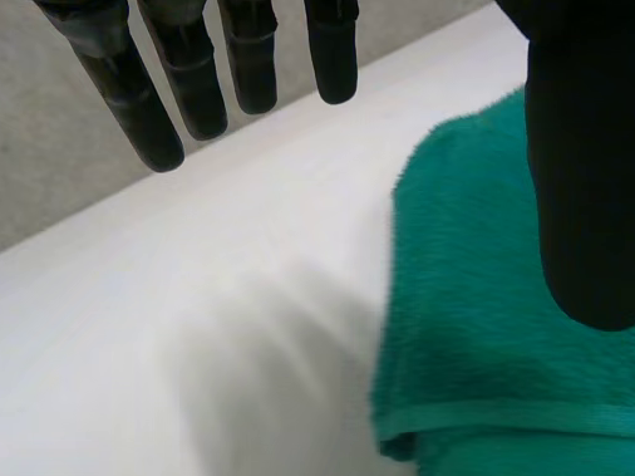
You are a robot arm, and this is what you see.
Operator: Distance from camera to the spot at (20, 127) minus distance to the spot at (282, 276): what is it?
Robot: 17.8 centimetres
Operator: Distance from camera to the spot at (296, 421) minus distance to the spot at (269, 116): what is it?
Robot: -39.4 centimetres
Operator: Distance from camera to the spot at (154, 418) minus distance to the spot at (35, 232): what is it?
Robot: -26.8 centimetres
